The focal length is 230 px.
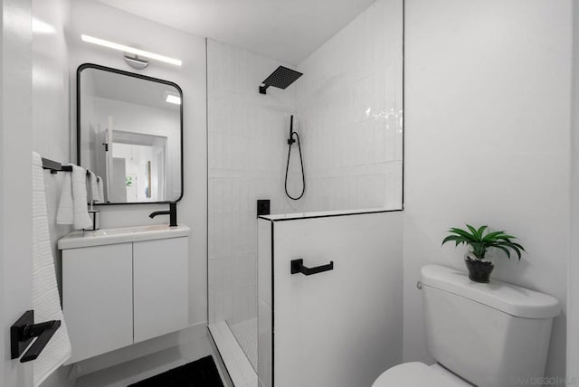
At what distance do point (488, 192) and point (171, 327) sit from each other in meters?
1.85

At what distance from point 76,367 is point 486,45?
280 centimetres

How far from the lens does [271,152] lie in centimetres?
214

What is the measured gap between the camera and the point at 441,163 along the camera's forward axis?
1.19m

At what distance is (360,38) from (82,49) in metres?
1.80

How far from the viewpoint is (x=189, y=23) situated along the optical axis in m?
1.68

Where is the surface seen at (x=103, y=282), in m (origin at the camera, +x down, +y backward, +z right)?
(0.47, -1.25, -0.99)

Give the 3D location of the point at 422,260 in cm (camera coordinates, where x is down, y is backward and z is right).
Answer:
(36, -127, 72)

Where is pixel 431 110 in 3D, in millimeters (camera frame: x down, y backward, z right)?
(-431, -1224, 738)

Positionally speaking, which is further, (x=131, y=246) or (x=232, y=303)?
(x=232, y=303)

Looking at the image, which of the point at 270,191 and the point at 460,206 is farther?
the point at 270,191

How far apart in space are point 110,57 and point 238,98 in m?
0.87

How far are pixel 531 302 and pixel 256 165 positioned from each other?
1.80 metres

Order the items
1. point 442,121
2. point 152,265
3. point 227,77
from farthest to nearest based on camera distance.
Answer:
point 227,77, point 152,265, point 442,121

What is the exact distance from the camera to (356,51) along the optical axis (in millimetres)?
1615

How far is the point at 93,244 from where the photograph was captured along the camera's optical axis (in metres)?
1.23

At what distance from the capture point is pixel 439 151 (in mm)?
1196

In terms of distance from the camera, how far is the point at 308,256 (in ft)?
3.20

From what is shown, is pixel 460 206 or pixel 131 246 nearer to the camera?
pixel 460 206

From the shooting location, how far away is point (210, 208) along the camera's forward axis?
6.13 ft

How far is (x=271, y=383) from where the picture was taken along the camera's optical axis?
0.91m

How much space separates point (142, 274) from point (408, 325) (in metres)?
1.55

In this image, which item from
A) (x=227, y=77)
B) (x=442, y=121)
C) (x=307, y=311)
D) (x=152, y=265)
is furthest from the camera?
(x=227, y=77)
